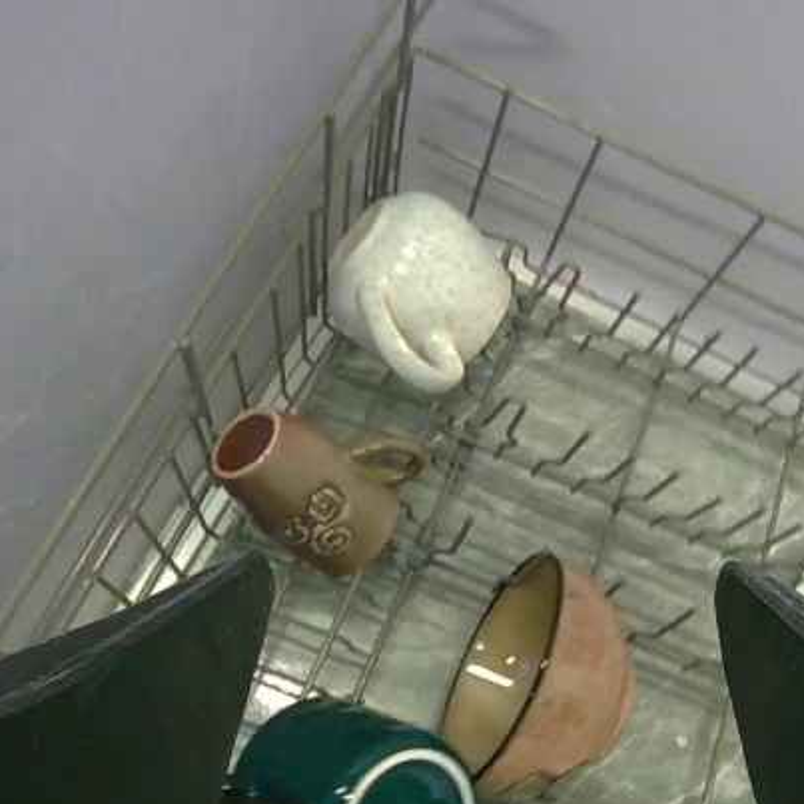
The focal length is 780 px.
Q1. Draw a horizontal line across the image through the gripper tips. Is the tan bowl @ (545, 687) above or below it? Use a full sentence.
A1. In the image, the tan bowl @ (545, 687) is below the gripper tips.

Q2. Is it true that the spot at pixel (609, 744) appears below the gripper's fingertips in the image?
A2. Yes.

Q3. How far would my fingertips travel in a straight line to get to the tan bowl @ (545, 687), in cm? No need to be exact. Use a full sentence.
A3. The distance from the fingertips to the tan bowl @ (545, 687) is 21 centimetres.

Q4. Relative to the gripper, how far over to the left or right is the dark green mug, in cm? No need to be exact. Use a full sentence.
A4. For the fingers to line up with the dark green mug, the hand should shift 6 centimetres left.

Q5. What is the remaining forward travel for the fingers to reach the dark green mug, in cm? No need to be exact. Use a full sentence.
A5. The forward distance from the fingertips along the tool axis to the dark green mug is 2 centimetres.

